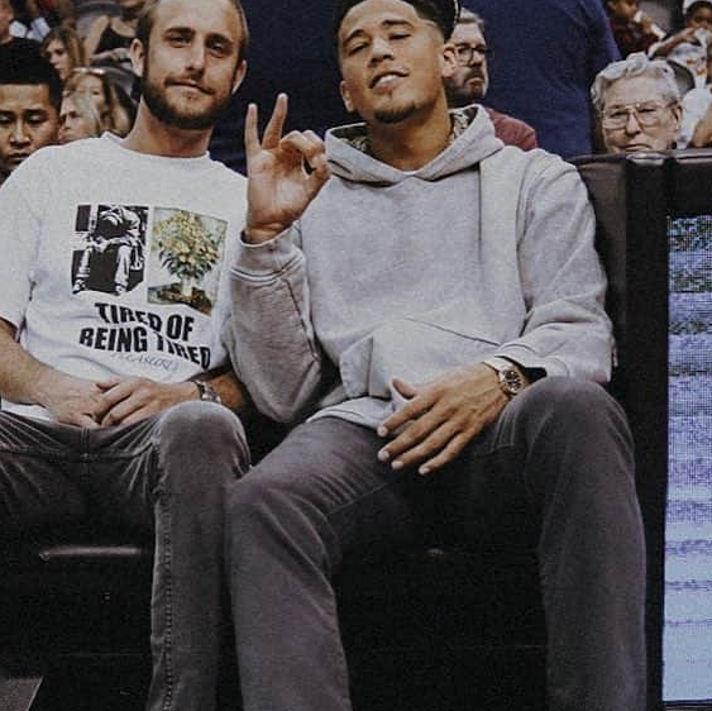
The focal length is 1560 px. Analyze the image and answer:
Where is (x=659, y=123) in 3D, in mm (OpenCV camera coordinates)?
(647, -494, 3376)

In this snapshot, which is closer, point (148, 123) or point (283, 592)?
point (283, 592)

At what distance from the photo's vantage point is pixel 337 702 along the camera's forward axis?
174 cm

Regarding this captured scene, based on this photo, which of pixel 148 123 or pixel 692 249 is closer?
pixel 692 249

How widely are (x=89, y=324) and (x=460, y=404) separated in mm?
702

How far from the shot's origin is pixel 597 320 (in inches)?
84.2

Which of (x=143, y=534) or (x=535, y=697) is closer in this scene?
(x=143, y=534)

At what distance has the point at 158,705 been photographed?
1949mm

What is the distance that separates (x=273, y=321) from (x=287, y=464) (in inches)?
11.9

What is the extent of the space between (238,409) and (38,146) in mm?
1441

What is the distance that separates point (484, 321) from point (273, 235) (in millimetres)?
322

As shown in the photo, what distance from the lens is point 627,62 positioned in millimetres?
3481

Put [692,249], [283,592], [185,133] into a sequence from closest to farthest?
[283,592] < [692,249] < [185,133]

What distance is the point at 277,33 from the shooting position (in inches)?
117

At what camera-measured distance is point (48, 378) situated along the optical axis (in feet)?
7.60

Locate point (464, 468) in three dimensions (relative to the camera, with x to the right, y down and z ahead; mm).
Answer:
(143, 149, 2053)

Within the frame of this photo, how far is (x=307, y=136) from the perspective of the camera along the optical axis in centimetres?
217

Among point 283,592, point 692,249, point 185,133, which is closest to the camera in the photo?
point 283,592

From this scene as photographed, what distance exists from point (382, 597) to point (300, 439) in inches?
10.9

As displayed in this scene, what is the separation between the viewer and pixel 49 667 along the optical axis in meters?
2.43

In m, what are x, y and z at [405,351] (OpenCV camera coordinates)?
(0.07, -0.01, 2.15)

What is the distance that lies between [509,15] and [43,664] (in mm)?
2048

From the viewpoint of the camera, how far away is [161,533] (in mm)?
2018
